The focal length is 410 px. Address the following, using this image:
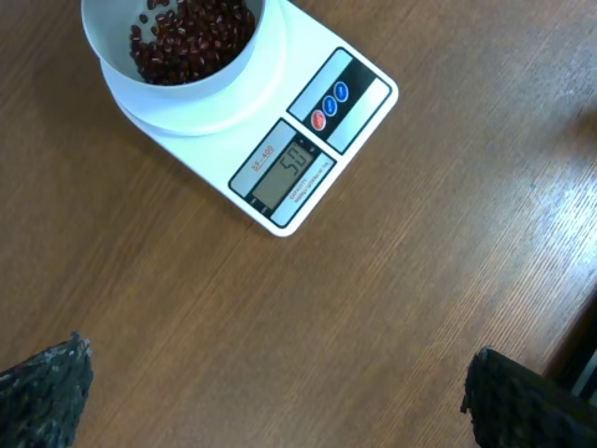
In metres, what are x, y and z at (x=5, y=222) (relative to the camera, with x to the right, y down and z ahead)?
(-0.248, -0.002, 0.330)

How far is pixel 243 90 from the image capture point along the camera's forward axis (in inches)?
11.77

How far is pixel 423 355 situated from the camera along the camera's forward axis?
31.3 cm

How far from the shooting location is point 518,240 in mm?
322

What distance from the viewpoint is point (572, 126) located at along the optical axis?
0.332 meters

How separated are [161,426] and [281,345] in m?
0.113

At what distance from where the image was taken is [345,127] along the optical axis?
0.317 metres

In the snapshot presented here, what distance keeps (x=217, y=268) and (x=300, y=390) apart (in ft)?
0.377

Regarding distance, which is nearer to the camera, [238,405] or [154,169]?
[238,405]

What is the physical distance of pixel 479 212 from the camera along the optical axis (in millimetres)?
325

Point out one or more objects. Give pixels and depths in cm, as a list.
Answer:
- beans [192, 39]: 29.1 cm
- display [287, 176]: 31.1 cm

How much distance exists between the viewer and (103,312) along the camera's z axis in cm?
32.0

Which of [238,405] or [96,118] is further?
[96,118]

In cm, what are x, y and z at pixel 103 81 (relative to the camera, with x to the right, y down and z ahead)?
(-16.9, -12.4, 34.3)

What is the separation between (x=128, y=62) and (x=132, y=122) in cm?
5.9

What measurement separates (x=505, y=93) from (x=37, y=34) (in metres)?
0.408

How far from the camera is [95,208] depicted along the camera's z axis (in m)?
0.330

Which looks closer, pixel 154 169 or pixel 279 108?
pixel 279 108
